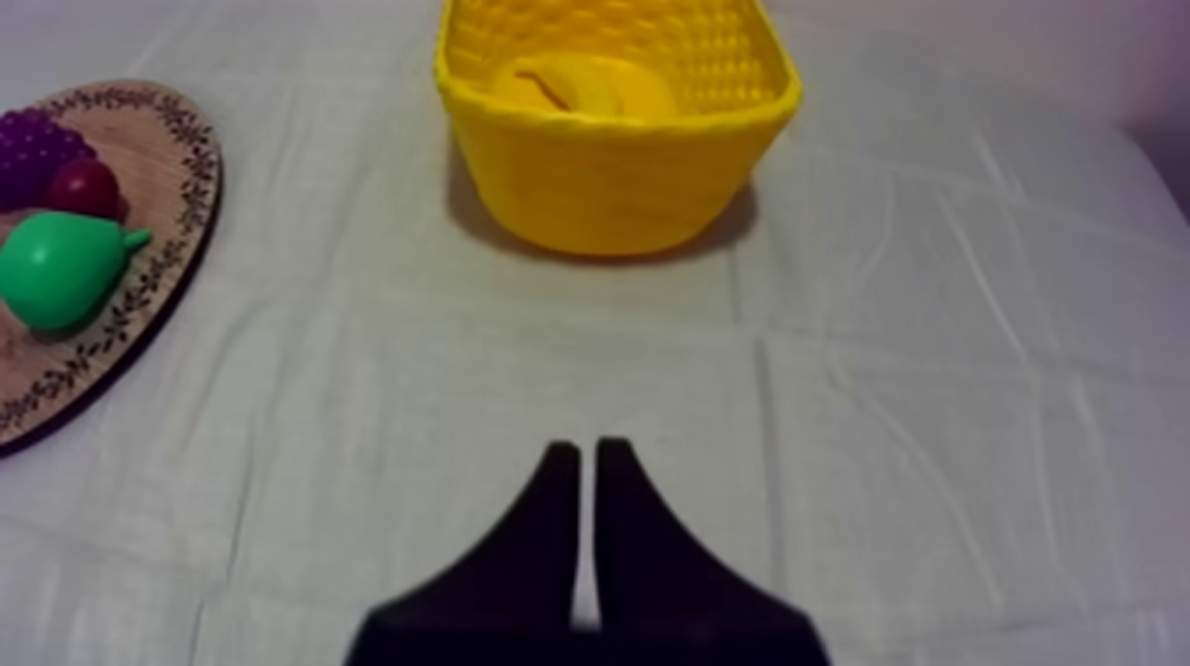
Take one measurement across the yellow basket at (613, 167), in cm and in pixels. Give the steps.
True span ≈ 15.2 cm
Edge pixels: (452, 128), (781, 128)
Apparent span = 781 - 452 = 329 px
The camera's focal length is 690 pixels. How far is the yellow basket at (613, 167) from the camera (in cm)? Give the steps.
Depth = focal length · true span / apparent span = 690 · 15.2 / 329 = 31.9 cm
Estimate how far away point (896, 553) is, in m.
0.295
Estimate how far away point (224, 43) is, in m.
0.439
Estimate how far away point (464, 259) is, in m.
0.354
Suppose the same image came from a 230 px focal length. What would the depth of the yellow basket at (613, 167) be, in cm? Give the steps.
Depth = focal length · true span / apparent span = 230 · 15.2 / 329 = 10.6 cm
